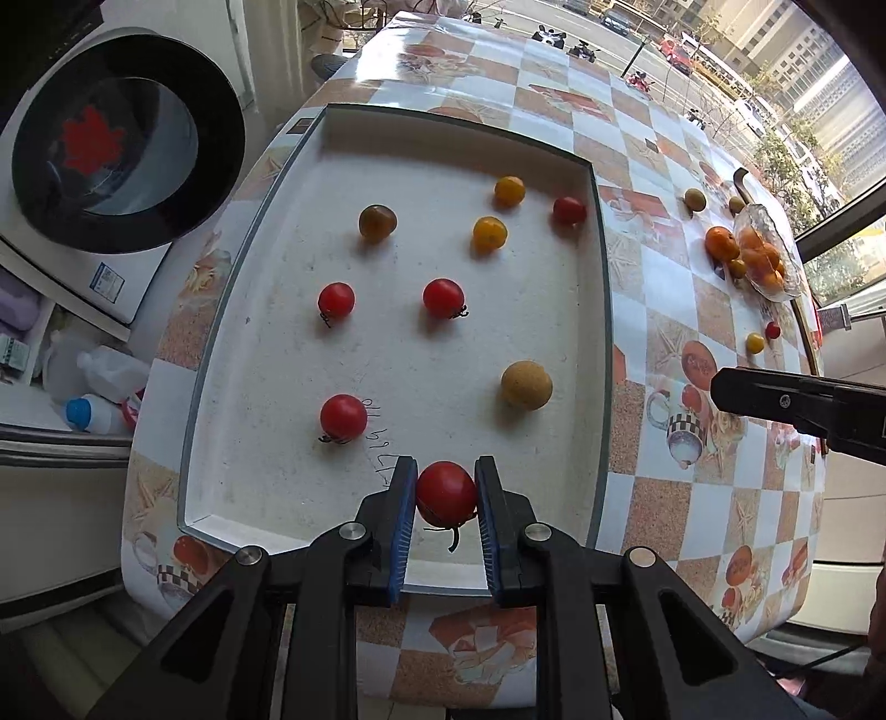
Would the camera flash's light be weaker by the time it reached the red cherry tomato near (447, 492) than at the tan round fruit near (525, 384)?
no
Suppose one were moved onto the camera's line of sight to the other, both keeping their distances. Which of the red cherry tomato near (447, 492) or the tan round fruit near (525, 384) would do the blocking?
the red cherry tomato
